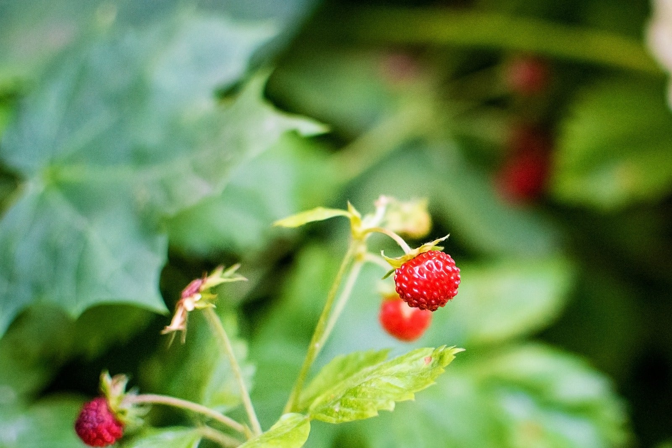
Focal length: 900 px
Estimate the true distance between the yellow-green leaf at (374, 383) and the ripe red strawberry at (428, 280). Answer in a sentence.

The 3D distance between the yellow-green leaf at (374, 383) and the ripe red strawberry at (428, 280) comes to 0.019 meters.

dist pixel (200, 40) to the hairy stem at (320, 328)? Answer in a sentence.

The direct distance between pixel (200, 40) and the hairy stem at (320, 328) works out to 0.099 meters.

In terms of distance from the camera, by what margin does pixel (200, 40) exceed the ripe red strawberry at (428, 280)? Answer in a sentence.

The camera's distance to pixel (200, 40) is greater than its distance to the ripe red strawberry at (428, 280) by 0.078 meters.

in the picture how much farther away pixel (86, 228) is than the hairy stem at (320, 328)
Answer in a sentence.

From the viewpoint, pixel (86, 228) is farther than the hairy stem at (320, 328) by approximately 0.044 meters.

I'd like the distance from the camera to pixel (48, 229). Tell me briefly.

Pixel (48, 229) appears at a camera distance of 0.189 meters.

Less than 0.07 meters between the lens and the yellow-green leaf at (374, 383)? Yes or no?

no

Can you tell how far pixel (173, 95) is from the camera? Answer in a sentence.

Relative to the camera, pixel (173, 95) sits at a depth of 0.204 meters.

